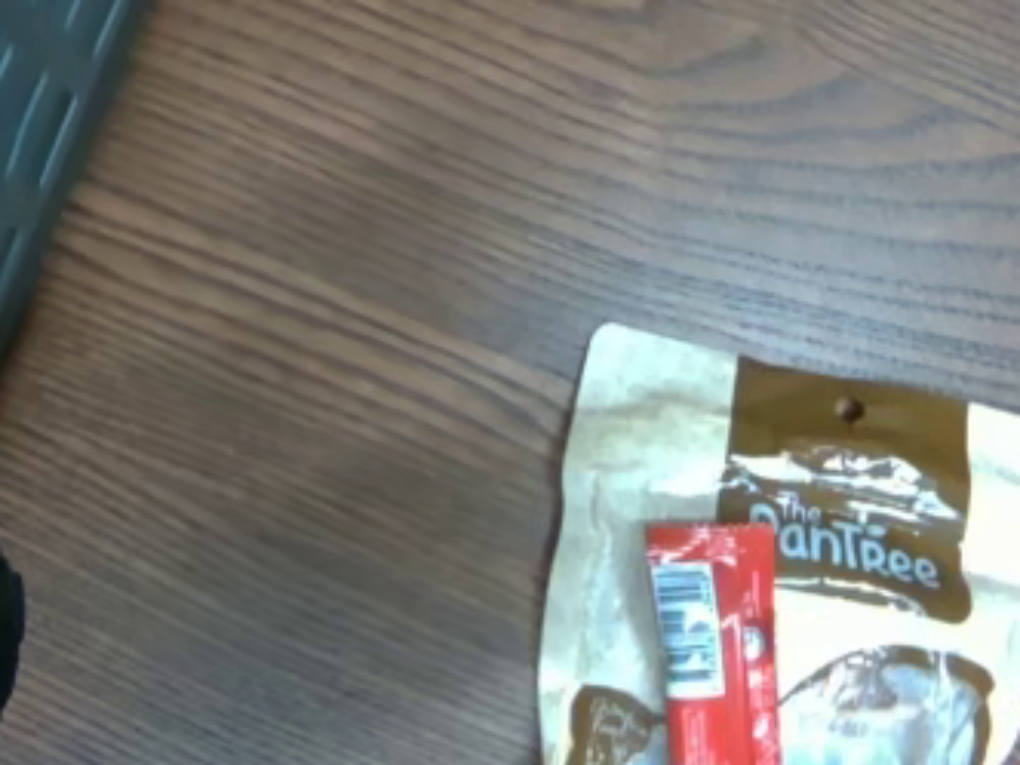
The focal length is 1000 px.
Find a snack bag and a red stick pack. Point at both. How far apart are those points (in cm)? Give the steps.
Snack bag: at (929, 499), depth: about 27.7 cm
Red stick pack: at (708, 560), depth: about 26.0 cm
Offset across the image: about 6.6 cm
Depth offset = 27.7 - 26.0 = 1.7 cm
Straight-line distance = sqrt(offset across the image^2 + depth offset^2) = sqrt(6.6^2 + 1.7^2) = 6.8 cm
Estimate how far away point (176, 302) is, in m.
0.294
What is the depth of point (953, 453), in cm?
28.4
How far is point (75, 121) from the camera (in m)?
0.273
